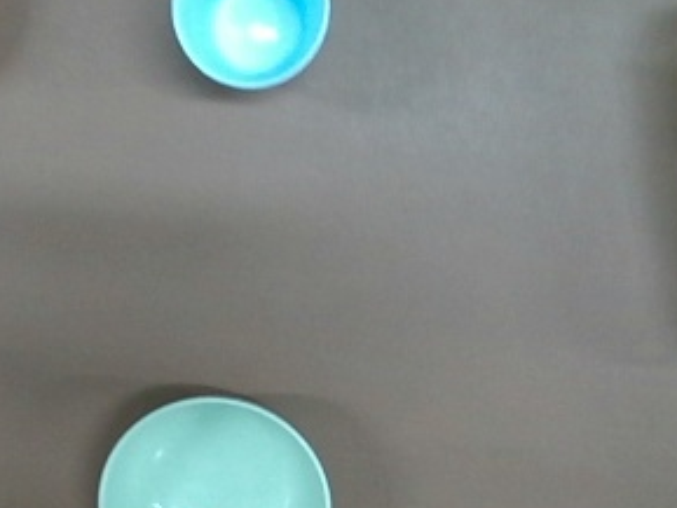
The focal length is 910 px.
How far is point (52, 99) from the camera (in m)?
0.537
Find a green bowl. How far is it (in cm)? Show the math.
Pixel: (212, 485)
Edge pixels: (99, 505), (329, 505)
Size in pixels = 329 − 99 = 230 px
True size ≈ 13.8 cm
Distance from the camera = focal length × true size ÷ size in pixels = 910 × 13.8 ÷ 230 = 54.6 cm
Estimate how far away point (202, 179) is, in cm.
54.0
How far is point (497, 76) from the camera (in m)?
0.517
